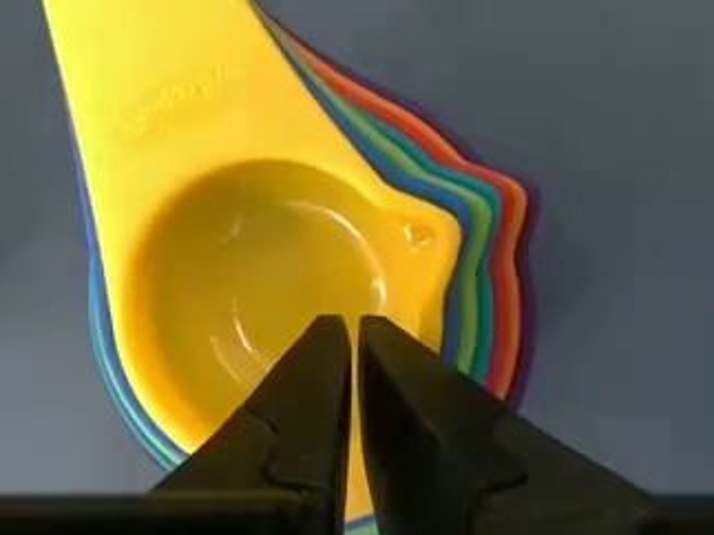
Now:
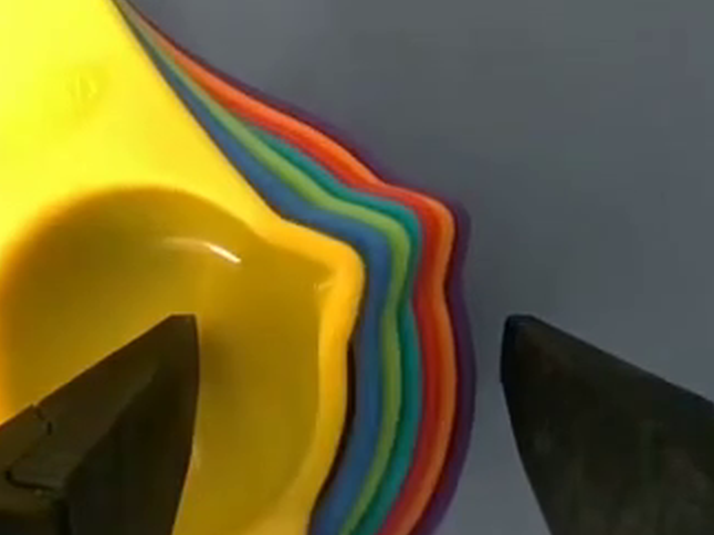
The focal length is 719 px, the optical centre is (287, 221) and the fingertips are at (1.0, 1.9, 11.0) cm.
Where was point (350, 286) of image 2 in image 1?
[448, 246]
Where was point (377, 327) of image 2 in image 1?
[460, 280]
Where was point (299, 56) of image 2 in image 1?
[383, 30]
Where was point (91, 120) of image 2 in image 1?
[230, 102]
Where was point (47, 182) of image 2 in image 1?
[193, 153]
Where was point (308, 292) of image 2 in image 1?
[410, 248]
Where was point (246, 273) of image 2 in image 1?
[354, 230]
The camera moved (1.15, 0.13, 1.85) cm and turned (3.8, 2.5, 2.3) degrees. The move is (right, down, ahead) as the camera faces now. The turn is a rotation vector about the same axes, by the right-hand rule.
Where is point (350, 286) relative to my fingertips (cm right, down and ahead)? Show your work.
Same point in image 1: (448, 246)
Lens distortion: small
With the camera's turn undone = (448, 246) rotated by (-3.8, -2.5, -2.3) degrees = (418, 288)
Parallax in x = 418 - 350 = 68 px
Pixels from centre = 418 - 287 = 131 px
Depth = (focal length * move right - pixels from centre * move ahead) / parallax = (719 * 1.15 - 131 * 1.85) / 68 = (826.85 - 242.35) / 68 = 584.5 / 68 = 8.6 cm
Right of the camera = (x - centre x) * depth / focal length = (350 - 287) * 8.6 / 719 = 0.8 cm
Down from the camera = (y - centre y) * depth / focal length = (286 - 221) * 8.6 / 719 = 0.8 cm
From the fingertips = (right, down, depth) - fingertips = (0.8, 0.8, 8.6) - (1.0, 1.9, 11.0) = (-0.2, -1.1, -2.4) cm
Is that point where the fingertips would close? no
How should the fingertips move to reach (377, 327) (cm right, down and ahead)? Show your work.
Same point in image 1: (460, 280)
Lens distortion: small
With the camera's turn undone = (460, 280) rotated by (-3.8, -2.5, -2.3) degrees = (431, 321)
Parallax in x = 431 - 377 = 54 px
Pixels from centre = 431 - 287 = 144 px
Depth = (focal length * move right - pixels from centre * move ahead) / parallax = (719 * 1.15 - 144 * 1.85) / 54 = (826.85 - 266.4) / 54 = 560.45 / 54 = 10.4 cm
Right of the camera = (x - centre x) * depth / focal length = (377 - 287) * 10.4 / 719 = 1.3 cm
Down from the camera = (y - centre y) * depth / focal length = (327 - 221) * 10.4 / 719 = 1.5 cm
From the fingertips = (right, down, depth) - fingertips = (1.3, 1.5, 10.4) - (1.0, 1.9, 11.0) = (0.3, -0.4, -0.6) cm
Is that point where the fingertips would close? yes
